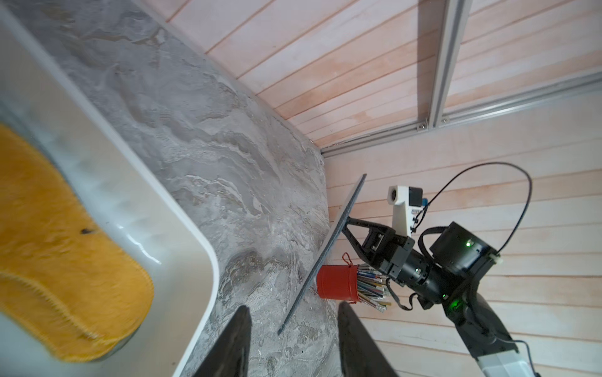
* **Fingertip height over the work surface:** 0.208 metres
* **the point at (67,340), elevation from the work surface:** 0.019 metres
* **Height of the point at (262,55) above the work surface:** 0.055 metres
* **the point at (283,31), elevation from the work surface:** 0.111 metres
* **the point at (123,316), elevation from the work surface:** 0.025 metres
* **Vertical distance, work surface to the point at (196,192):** 0.000 metres
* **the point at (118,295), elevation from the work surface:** 0.027 metres
